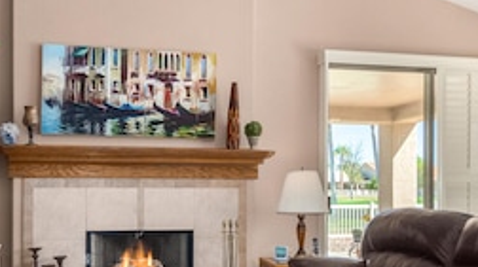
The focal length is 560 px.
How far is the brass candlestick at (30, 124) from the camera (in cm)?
434.0
